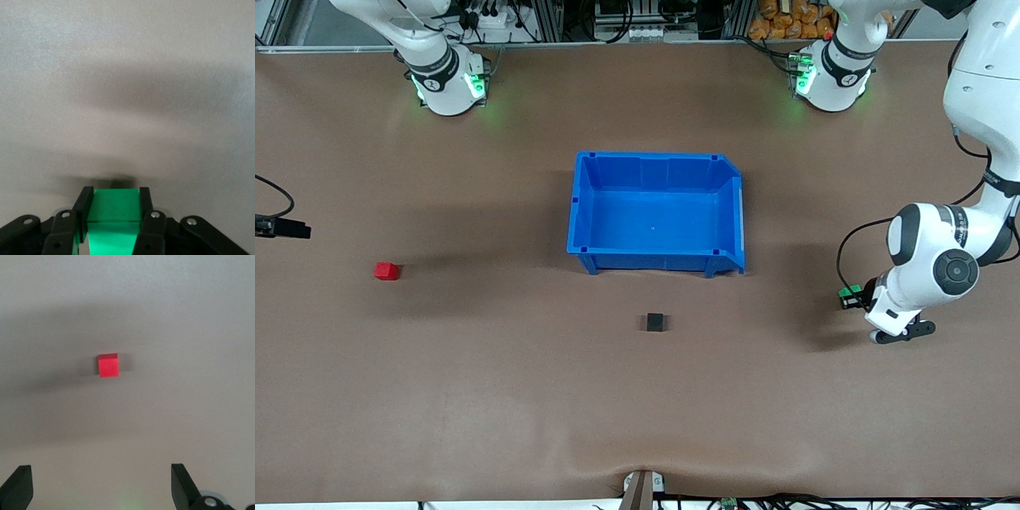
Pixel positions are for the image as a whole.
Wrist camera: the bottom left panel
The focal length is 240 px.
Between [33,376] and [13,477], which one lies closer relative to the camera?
[13,477]

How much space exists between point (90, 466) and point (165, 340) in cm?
33.6

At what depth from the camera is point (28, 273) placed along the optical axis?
1.275 feet

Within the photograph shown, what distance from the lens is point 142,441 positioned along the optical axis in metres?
0.534

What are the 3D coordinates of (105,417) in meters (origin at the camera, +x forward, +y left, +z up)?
(0.504, 0.047, -0.074)

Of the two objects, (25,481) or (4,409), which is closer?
(25,481)

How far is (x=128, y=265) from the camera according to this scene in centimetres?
39.6

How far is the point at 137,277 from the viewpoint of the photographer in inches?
15.92

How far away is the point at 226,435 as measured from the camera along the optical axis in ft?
1.785

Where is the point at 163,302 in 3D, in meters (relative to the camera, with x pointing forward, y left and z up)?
(0.423, -0.064, 0.142)

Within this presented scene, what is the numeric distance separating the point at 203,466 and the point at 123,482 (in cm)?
19.9

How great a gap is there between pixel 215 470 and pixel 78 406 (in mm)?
366

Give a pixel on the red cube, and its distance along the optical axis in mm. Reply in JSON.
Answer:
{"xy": [109, 365], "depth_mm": 426}

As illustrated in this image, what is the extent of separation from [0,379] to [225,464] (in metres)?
0.542

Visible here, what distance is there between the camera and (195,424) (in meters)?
0.527

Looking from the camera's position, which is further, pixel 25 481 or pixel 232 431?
pixel 232 431

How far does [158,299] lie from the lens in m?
0.421

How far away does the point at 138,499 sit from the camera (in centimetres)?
60.2
